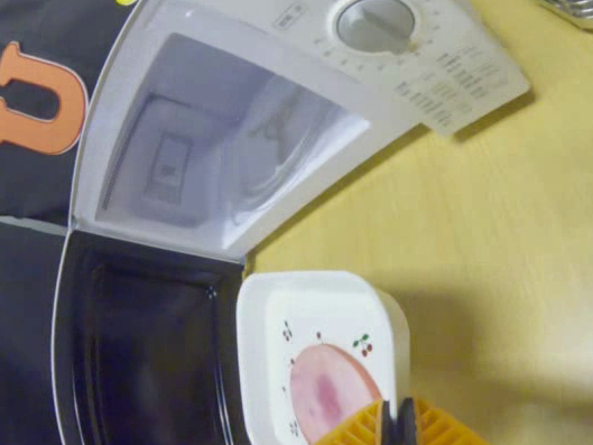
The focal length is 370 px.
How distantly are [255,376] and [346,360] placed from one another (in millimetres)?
90

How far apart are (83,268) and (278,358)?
0.263 meters

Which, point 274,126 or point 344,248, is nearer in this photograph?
point 344,248

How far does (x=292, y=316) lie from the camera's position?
0.199 metres

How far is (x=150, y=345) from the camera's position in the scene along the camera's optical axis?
1.144ft

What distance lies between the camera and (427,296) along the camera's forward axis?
21.5cm

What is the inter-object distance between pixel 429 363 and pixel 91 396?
32.4 cm

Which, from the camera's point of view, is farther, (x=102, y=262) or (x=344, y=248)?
(x=102, y=262)

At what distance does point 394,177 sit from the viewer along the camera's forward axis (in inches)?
10.76

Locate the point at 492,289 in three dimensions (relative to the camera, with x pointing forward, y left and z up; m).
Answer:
(0.177, -0.110, -0.042)

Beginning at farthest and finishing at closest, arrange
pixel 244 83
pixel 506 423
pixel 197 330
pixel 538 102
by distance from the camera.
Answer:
pixel 244 83
pixel 197 330
pixel 538 102
pixel 506 423

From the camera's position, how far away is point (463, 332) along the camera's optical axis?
185 millimetres

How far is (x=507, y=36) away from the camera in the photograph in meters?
0.215

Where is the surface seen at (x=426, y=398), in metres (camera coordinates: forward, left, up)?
(0.190, -0.077, -0.125)

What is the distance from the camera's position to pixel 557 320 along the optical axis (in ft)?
0.457

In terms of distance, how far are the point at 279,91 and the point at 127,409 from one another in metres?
0.441

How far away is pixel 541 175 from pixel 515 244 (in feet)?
0.164

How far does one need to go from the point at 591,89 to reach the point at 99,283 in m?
0.467

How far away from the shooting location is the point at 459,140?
9.03 inches

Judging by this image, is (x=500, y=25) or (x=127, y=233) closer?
(x=500, y=25)

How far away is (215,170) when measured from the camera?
18.45 inches

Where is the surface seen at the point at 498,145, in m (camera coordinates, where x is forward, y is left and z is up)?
(0.201, -0.126, 0.061)

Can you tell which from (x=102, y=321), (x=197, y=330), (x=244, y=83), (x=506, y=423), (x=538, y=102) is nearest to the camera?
(x=506, y=423)
